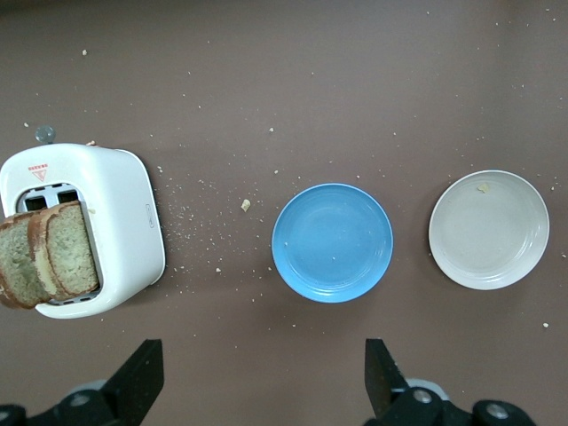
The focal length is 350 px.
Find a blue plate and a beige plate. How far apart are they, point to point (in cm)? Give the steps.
Blue plate: at (333, 242), depth ~ 57.8 cm
Beige plate: at (488, 229), depth ~ 57.5 cm
Gap in the image plane ~ 26.3 cm
Depth gap = 57.8 - 57.5 = 0.3 cm
Distance = sqrt(gap in the image plane**2 + depth gap**2) = sqrt(26.3**2 + 0.3**2) = 26.3 cm
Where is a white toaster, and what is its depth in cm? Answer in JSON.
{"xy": [120, 223], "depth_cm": 44.6}
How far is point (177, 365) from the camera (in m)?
0.608
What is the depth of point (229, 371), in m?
0.609
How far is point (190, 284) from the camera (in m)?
0.594
